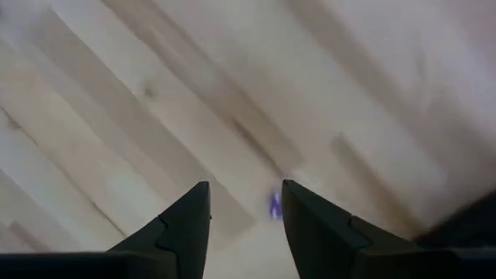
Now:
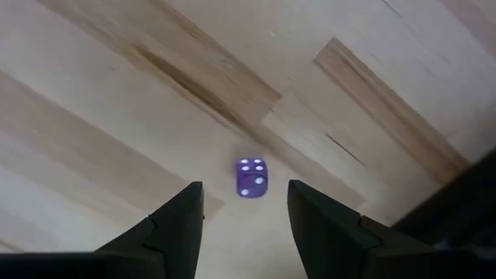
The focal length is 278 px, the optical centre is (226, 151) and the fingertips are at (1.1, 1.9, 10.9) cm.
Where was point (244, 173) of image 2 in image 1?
[277, 201]
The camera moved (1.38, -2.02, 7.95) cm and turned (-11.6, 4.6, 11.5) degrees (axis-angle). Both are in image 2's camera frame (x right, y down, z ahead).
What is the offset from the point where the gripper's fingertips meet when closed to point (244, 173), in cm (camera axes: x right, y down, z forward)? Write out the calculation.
Match in image 1: (277, 201)
Lens distortion: small
With the camera's turn undone = (277, 201) rotated by (11.6, -4.6, -11.5) degrees = (257, 136)
Parallax in y = 136 - 173 = -37 px
Pixels from centre = 136 - 151 = -15 px
Depth = (focal length × move down - pixels from centre × move ahead) / parallax = (278 × (-2.02) - (-15) × 7.95) / (-37) = (-561.56 - (-119.25)) / (-37) = -442.31 / (-37) = 12.0 cm
Right of the camera = (x - centre x) × depth / focal length = (244 - 226) × 12.0 / 278 = 0.8 cm
Down from the camera = (y - centre y) × depth / focal length = (173 - 151) × 12.0 / 278 = 0.9 cm
From the fingertips = (right, down, depth) - fingertips = (0.8, 0.9, 12.0) - (1.1, 1.9, 10.9) = (-0.3, -1.0, 1.1) cm
Is that point where the fingertips would close? maybe
